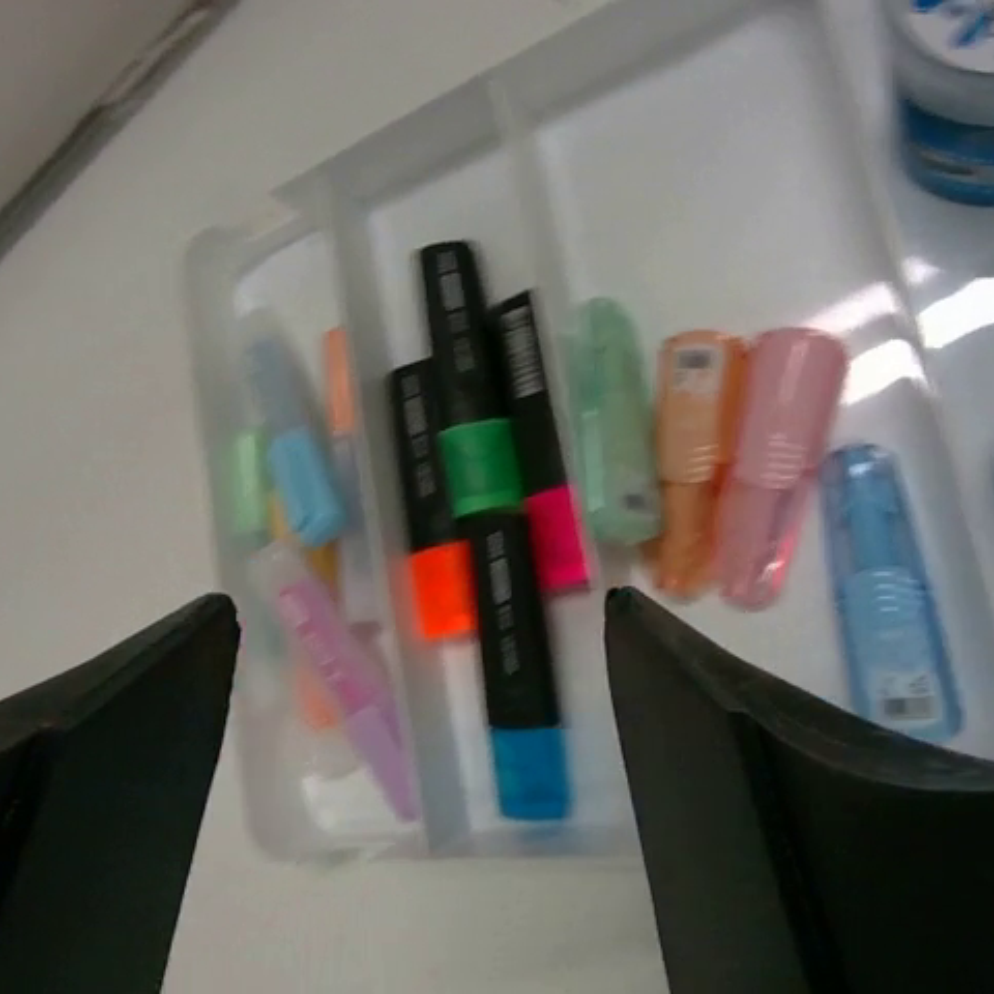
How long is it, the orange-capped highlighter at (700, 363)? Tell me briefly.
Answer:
The longest measurement of the orange-capped highlighter at (700, 363) is around 8.6 centimeters.
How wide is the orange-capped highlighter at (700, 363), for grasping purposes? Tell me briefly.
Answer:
Width-wise, the orange-capped highlighter at (700, 363) comes in at 2.1 centimeters.
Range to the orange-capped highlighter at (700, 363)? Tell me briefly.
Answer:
The distance between the lens and the orange-capped highlighter at (700, 363) is 26.3 centimeters.
